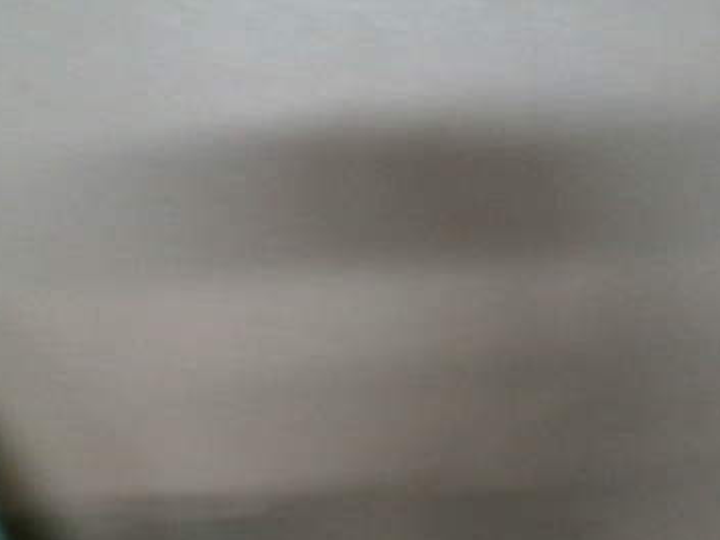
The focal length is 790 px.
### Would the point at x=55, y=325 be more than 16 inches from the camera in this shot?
no

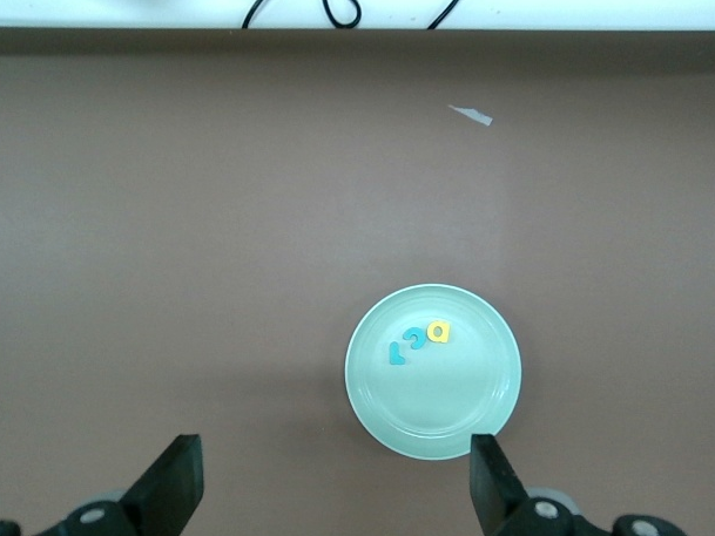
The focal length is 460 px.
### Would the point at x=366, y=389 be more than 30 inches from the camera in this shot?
no

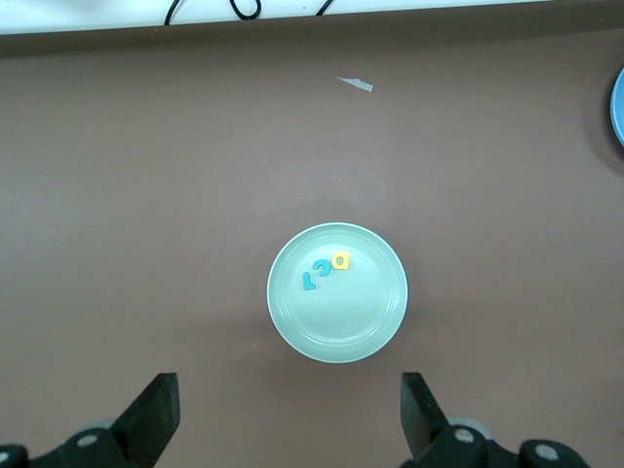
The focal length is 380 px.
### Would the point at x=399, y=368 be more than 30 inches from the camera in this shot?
no

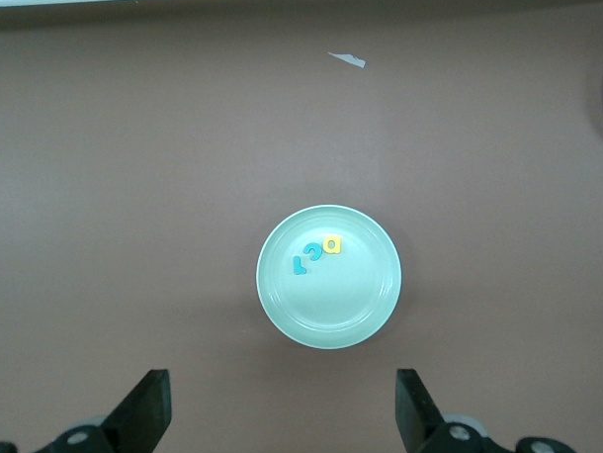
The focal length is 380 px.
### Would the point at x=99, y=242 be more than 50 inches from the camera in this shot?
no

